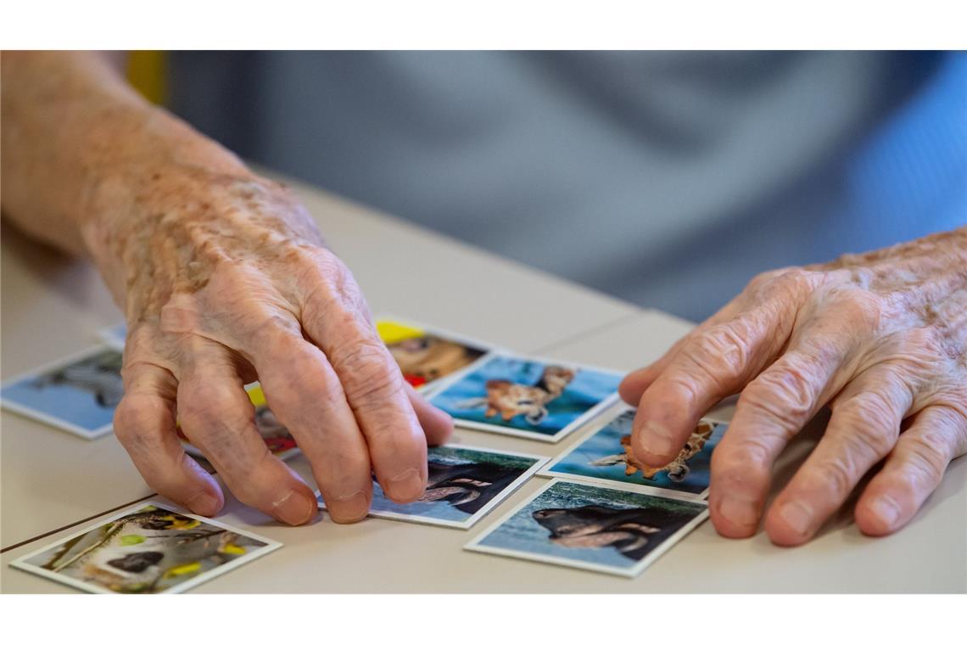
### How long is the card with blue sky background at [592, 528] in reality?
roughly 7.6cm

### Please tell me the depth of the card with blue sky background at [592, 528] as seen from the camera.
roughly 47.2cm

